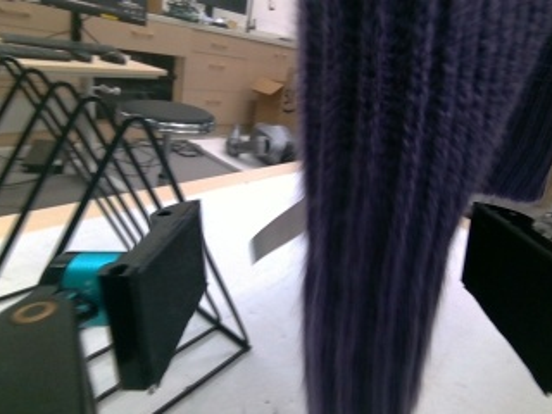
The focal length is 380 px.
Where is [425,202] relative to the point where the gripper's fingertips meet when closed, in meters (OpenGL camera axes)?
(0.016, 0.008, 0.032)

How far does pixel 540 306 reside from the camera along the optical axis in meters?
0.073

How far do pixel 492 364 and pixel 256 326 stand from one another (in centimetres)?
20.6

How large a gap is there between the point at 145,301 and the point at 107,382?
216 millimetres

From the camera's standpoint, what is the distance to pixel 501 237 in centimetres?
8.5

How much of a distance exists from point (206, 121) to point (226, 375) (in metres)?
1.108

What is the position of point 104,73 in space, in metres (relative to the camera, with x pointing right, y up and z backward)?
(-0.641, 0.501, -1.438)

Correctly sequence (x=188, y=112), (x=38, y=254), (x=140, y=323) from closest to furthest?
(x=140, y=323), (x=38, y=254), (x=188, y=112)

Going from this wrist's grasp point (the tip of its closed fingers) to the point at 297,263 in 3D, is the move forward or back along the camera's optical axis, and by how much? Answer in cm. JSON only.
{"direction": "forward", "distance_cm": 29.9}

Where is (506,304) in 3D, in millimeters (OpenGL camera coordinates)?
(53, -23, -83)

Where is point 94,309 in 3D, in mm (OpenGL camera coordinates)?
(-35, -20, -74)

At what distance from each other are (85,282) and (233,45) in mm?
3240

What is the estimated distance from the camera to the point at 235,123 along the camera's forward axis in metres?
3.338

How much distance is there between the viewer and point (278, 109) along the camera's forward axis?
3.083 m

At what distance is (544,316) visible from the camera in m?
0.072

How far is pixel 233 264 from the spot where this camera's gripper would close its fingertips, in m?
0.285

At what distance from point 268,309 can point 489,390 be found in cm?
18.9

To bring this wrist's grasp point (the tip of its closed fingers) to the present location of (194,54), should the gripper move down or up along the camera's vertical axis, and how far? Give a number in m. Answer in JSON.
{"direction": "up", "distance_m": 1.137}

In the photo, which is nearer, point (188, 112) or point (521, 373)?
point (521, 373)

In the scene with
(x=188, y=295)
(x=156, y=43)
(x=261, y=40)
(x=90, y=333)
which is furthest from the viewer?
(x=261, y=40)

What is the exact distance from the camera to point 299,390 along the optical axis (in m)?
0.261

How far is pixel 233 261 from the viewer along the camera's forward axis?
1.290 feet

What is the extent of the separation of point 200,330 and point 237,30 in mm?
3367

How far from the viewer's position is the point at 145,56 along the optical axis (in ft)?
8.661

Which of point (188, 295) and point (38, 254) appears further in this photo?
point (38, 254)

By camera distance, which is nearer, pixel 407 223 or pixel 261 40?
pixel 407 223

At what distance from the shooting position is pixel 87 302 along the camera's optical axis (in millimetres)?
74
